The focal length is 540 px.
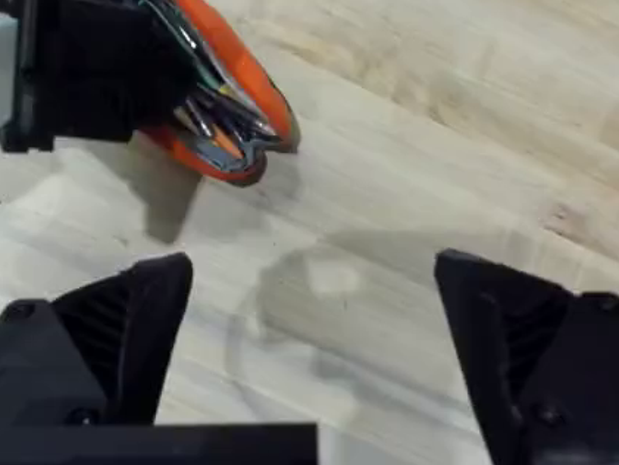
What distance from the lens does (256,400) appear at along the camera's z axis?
0.47 metres

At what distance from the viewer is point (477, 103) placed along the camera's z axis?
0.48m

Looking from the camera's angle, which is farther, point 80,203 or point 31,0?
point 80,203

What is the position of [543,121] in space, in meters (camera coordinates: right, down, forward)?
(0.208, -0.099, 0.477)

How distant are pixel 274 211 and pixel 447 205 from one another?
6.04 inches

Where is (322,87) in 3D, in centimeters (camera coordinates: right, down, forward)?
(1.2, -12.8, 47.5)

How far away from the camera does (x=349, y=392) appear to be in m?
0.47

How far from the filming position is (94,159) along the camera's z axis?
472 mm

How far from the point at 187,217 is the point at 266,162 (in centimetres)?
8.5

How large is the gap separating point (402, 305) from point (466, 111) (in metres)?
0.18

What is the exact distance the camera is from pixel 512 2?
18.78 inches

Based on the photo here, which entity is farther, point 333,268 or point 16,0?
point 333,268

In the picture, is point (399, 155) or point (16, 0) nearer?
point (16, 0)

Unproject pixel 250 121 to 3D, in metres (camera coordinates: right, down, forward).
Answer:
(-0.045, -0.084, 0.407)

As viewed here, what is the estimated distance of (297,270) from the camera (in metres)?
0.47

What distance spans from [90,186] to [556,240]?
1.358 feet

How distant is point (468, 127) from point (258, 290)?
236 mm

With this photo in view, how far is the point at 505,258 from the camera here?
47.6 cm

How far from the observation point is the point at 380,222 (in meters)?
0.47

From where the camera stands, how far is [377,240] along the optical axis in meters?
0.47

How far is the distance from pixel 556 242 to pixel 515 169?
0.07m
